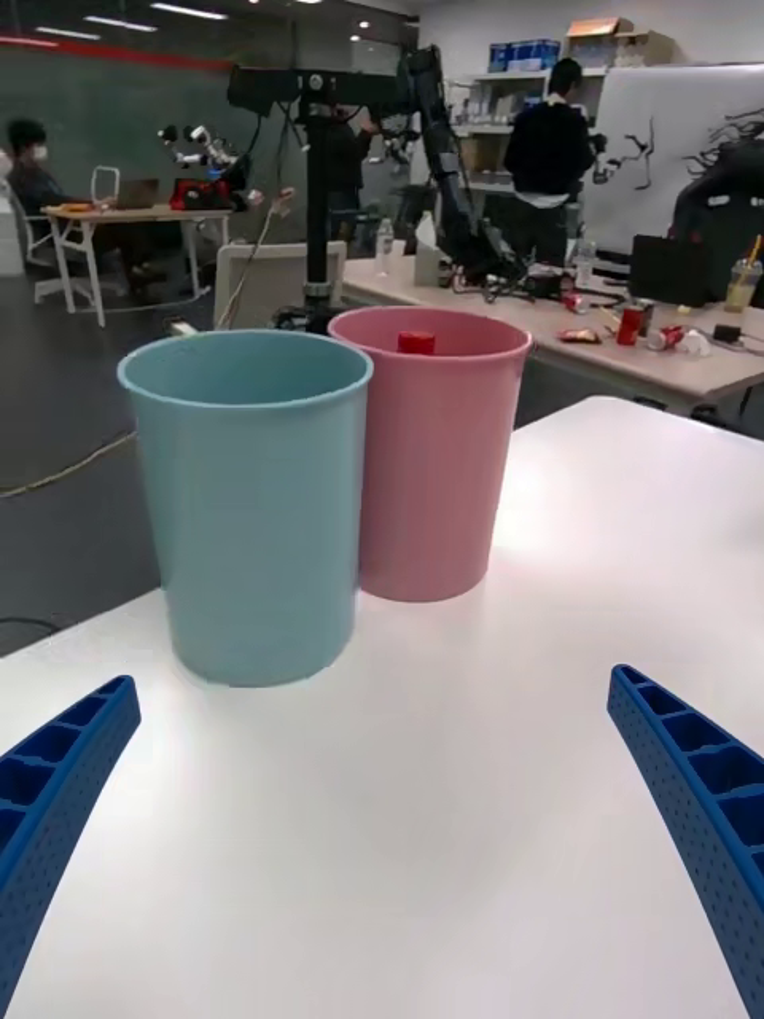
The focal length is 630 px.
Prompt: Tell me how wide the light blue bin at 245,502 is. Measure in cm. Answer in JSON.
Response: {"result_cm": 14.3}

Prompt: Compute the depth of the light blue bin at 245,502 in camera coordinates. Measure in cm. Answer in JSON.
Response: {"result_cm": 37.7}

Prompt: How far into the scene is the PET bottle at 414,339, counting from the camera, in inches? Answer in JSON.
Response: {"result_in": 20.4}

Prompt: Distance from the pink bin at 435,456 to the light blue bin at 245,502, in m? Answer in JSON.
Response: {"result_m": 0.165}

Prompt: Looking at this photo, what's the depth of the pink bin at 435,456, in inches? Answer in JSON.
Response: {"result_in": 18.9}

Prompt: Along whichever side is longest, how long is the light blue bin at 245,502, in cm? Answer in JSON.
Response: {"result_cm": 26.7}

